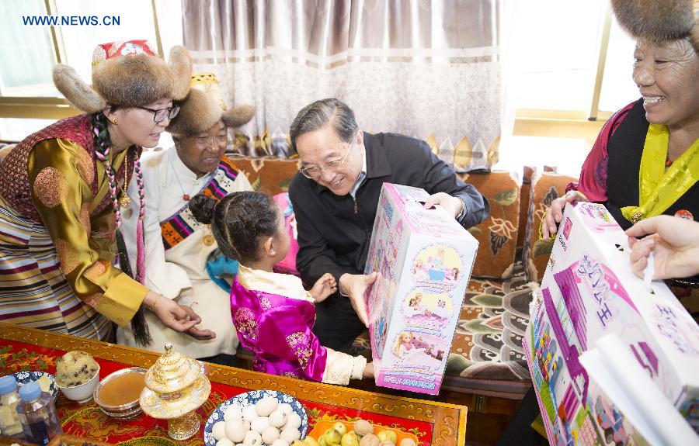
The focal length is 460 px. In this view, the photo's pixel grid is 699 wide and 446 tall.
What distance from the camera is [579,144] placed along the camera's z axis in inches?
104

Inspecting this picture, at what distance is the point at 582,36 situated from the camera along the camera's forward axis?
2.46m

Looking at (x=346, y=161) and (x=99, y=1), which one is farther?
(x=99, y=1)

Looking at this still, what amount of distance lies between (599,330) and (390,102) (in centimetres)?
191

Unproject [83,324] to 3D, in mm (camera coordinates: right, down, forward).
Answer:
(-1084, 415, 1870)

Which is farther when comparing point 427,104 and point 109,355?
point 427,104

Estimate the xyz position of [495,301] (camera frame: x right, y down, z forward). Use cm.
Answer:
(69, 37, 215)

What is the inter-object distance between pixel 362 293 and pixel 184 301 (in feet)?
3.04

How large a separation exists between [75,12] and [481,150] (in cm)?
285

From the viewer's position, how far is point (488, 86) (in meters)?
2.34

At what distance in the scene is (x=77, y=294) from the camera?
1.62 meters

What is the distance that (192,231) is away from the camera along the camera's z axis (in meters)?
2.12

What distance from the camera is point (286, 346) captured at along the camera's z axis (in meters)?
1.38

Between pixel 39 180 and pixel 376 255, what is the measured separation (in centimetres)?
117

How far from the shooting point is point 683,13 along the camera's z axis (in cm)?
103

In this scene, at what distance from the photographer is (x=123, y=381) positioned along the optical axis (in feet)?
4.38

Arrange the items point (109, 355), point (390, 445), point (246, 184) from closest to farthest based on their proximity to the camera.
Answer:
point (390, 445) → point (109, 355) → point (246, 184)

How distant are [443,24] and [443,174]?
96 cm

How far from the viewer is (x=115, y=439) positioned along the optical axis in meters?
1.16

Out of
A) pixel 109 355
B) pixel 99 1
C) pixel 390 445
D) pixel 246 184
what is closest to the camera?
pixel 390 445

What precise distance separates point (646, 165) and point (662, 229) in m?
0.54

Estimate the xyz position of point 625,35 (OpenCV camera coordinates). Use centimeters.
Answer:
(73, -50, 121)

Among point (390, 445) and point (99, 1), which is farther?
point (99, 1)
